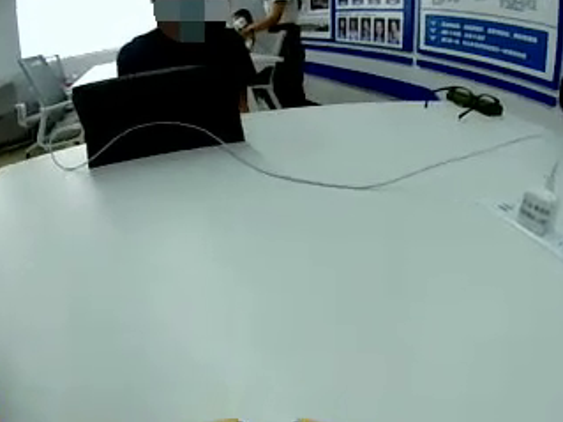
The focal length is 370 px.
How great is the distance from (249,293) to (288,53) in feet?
7.20

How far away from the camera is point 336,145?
1.665ft

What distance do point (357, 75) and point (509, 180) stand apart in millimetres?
3174

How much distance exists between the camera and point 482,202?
1.177ft

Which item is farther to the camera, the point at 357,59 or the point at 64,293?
the point at 357,59

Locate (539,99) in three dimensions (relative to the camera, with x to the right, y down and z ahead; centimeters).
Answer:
(148.2, -68.0, 170.7)

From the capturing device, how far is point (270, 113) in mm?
690

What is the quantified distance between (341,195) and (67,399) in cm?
29.6

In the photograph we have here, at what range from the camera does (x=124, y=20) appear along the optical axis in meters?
3.70

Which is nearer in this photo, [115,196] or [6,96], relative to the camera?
[115,196]

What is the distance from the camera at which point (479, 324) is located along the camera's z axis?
0.20 meters

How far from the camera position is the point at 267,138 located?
545 millimetres

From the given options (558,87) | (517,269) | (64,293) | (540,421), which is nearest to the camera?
(540,421)

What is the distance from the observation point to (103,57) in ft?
12.52

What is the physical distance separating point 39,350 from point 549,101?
2.33 meters

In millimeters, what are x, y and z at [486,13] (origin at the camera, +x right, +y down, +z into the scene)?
(1280, -1273, 1842)

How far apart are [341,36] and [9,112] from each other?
3781 mm

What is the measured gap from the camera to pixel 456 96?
2.765ft

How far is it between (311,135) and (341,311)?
37.8 centimetres

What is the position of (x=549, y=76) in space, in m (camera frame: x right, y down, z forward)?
(1.497, -0.793, 1.591)

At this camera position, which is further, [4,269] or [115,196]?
[115,196]

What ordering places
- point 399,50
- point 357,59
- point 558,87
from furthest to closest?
point 357,59, point 399,50, point 558,87

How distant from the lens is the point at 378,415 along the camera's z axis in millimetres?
153
